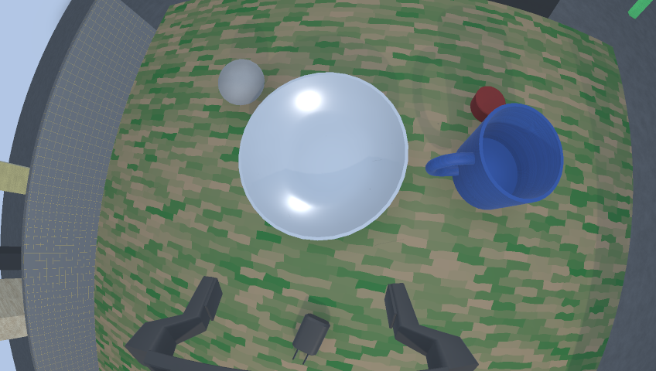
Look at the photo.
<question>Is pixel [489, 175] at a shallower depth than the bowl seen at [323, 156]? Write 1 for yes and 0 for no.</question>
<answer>1</answer>
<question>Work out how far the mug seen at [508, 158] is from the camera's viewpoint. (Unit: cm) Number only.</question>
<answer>26.1</answer>
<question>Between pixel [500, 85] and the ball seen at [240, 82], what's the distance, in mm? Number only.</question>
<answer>303</answer>
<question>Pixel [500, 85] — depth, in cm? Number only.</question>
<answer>27.7</answer>
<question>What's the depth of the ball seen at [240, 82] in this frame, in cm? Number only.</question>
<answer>28.5</answer>
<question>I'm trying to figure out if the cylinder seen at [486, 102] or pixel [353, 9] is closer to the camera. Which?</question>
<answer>cylinder seen at [486, 102]</answer>
